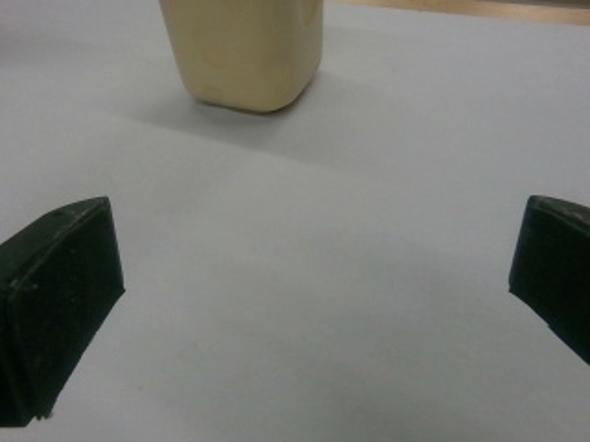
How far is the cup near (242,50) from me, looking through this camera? 9.1 inches.
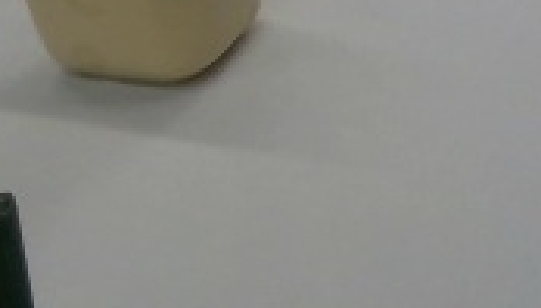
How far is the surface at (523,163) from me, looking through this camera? 8.8 inches.
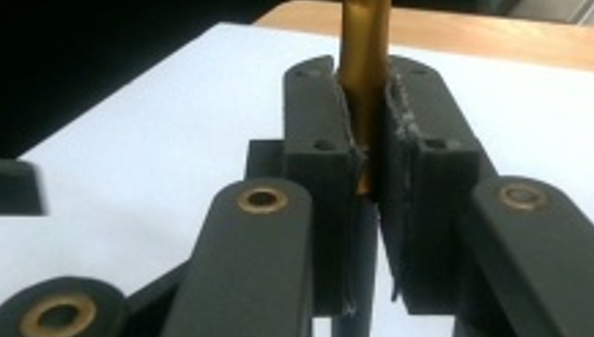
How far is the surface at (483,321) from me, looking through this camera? 3.2 inches.
